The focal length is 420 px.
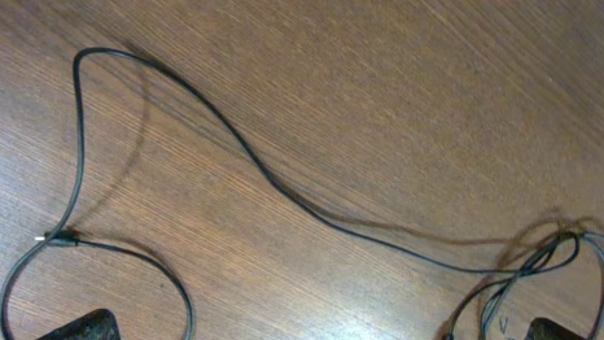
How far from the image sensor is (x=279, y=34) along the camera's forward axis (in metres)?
0.30

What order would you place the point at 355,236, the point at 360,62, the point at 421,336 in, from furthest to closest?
the point at 421,336, the point at 355,236, the point at 360,62

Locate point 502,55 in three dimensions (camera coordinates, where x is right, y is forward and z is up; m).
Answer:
(0.156, 0.321, 0.089)

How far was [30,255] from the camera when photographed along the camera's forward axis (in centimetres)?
31.3

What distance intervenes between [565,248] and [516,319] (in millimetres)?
80

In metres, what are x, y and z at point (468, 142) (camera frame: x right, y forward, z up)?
(0.135, 0.332, 0.022)

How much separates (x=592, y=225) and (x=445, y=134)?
17.3 cm

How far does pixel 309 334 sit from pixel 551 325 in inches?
11.58

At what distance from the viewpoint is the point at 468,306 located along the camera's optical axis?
365mm

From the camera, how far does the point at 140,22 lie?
29.1 cm

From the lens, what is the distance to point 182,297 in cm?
33.5

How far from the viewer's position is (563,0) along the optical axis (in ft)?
1.04

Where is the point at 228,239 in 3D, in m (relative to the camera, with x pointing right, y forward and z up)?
(-0.056, 0.329, -0.054)

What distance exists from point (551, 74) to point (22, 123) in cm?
39.4

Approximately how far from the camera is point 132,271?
32.7 cm

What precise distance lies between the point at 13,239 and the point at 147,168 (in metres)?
0.11

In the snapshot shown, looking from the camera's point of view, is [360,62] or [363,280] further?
[363,280]

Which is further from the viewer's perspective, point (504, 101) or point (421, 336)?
point (421, 336)

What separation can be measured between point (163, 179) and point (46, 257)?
0.10 meters

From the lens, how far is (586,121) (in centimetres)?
34.0

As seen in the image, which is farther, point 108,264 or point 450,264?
point 450,264

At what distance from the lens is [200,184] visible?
1.043 feet

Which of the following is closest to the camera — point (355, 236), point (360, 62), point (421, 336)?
point (360, 62)
